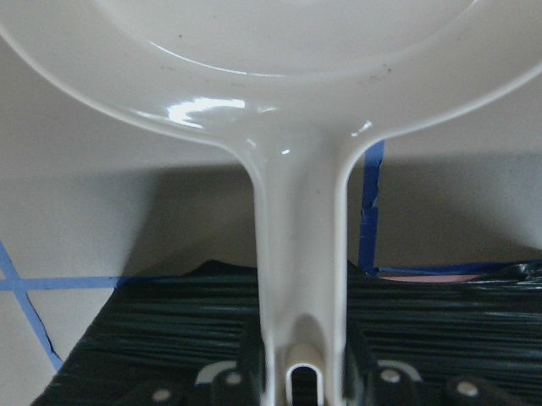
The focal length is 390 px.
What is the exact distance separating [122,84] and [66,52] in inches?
0.78

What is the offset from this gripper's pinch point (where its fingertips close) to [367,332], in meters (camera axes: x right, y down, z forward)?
(0.039, 0.011, 0.051)

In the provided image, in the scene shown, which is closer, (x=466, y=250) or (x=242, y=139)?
(x=242, y=139)

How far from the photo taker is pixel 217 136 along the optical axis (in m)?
0.141

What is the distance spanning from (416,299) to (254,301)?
9.3cm

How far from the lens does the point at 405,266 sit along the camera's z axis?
0.819 feet

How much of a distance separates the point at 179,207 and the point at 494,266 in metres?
0.198

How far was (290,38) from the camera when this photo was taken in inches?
6.56

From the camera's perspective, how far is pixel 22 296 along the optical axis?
0.887 feet

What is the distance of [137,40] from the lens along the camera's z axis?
6.19 inches

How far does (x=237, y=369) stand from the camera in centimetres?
11.8

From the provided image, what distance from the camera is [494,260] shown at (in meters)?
0.245

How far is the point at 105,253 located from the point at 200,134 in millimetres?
145

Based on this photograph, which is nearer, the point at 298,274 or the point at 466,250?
the point at 298,274

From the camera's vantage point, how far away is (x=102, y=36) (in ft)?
0.479

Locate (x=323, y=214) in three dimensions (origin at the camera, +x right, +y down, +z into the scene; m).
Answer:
(0.017, 0.003, 0.134)

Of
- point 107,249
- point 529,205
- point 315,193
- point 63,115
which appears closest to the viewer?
point 315,193

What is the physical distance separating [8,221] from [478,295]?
0.284 m

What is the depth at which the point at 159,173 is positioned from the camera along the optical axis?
0.222 metres

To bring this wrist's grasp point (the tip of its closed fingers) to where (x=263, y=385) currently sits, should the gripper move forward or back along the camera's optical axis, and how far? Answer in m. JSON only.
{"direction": "back", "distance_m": 0.022}

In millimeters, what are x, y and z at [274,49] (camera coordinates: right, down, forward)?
(1, -66, 167)

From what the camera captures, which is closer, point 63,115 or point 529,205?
point 63,115

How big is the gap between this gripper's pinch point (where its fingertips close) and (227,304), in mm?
77

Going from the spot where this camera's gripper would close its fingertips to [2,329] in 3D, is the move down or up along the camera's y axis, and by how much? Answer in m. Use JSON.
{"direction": "down", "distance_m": 0.035}

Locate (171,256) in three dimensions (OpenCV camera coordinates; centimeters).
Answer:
(-6.4, 3.3, 25.1)

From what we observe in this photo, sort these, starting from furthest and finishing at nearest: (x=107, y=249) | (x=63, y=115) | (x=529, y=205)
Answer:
(x=107, y=249)
(x=529, y=205)
(x=63, y=115)

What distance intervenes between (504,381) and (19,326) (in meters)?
0.311
